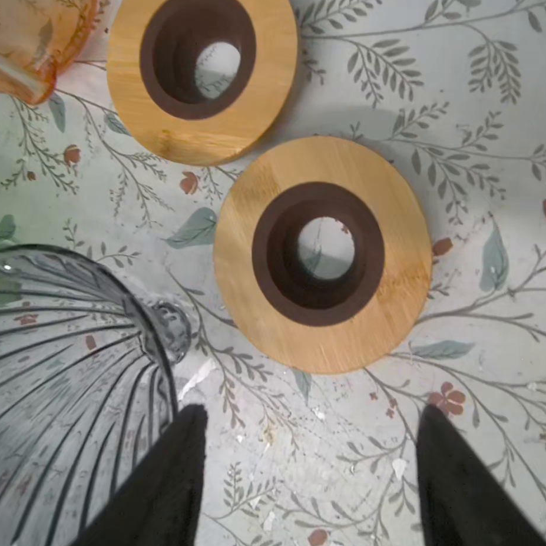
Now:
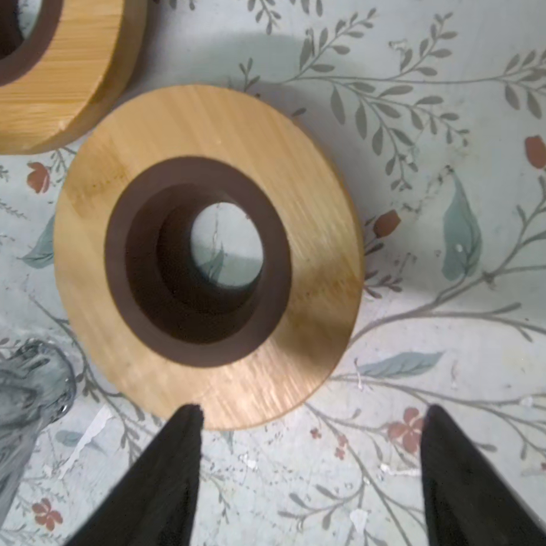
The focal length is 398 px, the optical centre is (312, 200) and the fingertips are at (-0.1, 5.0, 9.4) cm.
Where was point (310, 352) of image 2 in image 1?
[390, 324]
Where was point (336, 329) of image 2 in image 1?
[410, 310]
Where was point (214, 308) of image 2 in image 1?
[317, 289]
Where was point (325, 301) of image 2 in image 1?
[405, 290]
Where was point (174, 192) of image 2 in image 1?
[305, 205]
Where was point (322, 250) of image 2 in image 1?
[406, 256]
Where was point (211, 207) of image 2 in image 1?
[317, 219]
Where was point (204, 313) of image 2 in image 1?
[311, 291]
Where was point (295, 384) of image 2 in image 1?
[376, 347]
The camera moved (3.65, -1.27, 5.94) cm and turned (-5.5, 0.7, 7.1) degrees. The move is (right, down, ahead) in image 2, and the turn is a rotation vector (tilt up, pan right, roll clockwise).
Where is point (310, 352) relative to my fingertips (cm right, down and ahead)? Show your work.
Same point in image 1: (390, 324)
Lens distortion: small
Without the rotation = (390, 324) rotated by (5.5, -0.7, -7.1) degrees = (395, 273)
Shift in x = 395 - 310 = 85 px
Pixels from centre = 395 - 312 = 83 px
Depth = (focal length * move right - pixels from centre * move ahead) / shift = (398 * 3.65 - 83 * 5.94) / 85 = (1452.7 - 493.02) / 85 = 959.68 / 85 = 11.3 cm
Right of the camera ~ -0.1 cm
Down from the camera ~ 4.0 cm
Offset = (right, down, depth) - fingertips = (-0.1, 4.0, 11.3) - (-0.1, 5.0, 9.4) = (0.0, -1.0, 1.9) cm
Would the fingertips close on that exact spot? no
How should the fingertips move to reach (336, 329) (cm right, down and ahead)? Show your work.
Same point in image 1: (410, 310)
Lens distortion: small
Without the rotation = (410, 310) rotated by (5.5, -0.7, -7.1) degrees = (413, 257)
Shift in x = 413 - 336 = 77 px
Pixels from centre = 413 - 312 = 101 px
Depth = (focal length * move right - pixels from centre * move ahead) / shift = (398 * 3.65 - 101 * 5.94) / 77 = (1452.7 - 599.94) / 77 = 852.76 / 77 = 11.1 cm
Right of the camera ~ 0.7 cm
Down from the camera ~ 3.3 cm
Offset = (right, down, depth) - fingertips = (0.7, 3.3, 11.1) - (-0.1, 5.0, 9.4) = (0.8, -1.7, 1.7) cm
Would the fingertips close on that exact spot? no
